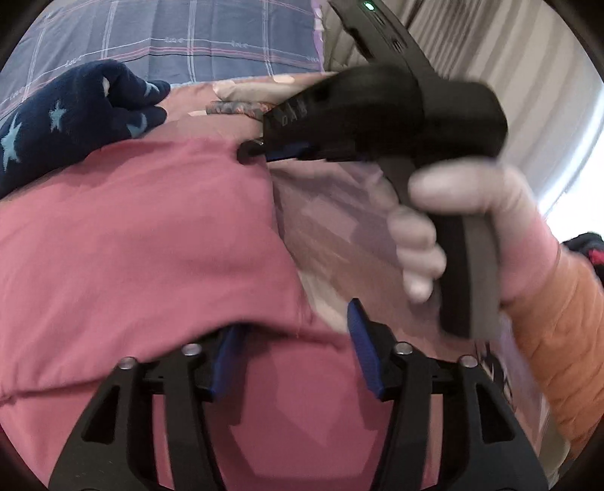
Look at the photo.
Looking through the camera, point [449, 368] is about 6.8 cm away.
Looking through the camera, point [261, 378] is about 9.1 cm away.
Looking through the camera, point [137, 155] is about 16.0 cm away.
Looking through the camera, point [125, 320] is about 8.6 cm away.
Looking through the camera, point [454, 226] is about 9.3 cm away.
